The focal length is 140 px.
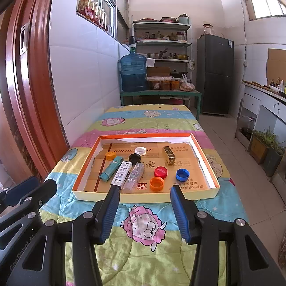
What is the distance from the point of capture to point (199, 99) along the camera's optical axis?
1224mm

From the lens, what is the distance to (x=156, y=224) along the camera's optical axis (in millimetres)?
202

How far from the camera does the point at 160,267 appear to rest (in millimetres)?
133

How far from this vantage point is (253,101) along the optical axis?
3.426ft

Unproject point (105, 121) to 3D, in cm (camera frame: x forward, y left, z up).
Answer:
(62.7, 18.2, 10.5)

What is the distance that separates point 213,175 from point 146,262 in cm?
21.5

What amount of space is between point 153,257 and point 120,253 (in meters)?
0.053

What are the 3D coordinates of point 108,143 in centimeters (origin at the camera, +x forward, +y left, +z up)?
(43.6, 11.2, -0.2)

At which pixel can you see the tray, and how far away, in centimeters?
(147, 197), 22.9 centimeters

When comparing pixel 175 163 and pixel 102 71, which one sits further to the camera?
pixel 102 71

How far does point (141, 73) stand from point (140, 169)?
3.888 ft

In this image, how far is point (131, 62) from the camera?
1.131 metres

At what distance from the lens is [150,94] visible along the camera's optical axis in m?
1.260

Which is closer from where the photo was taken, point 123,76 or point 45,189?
point 45,189

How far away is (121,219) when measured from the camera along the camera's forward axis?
213 mm

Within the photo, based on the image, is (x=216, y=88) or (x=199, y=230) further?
(x=216, y=88)

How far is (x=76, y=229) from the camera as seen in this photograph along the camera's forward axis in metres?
0.059

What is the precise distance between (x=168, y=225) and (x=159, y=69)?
4.589ft
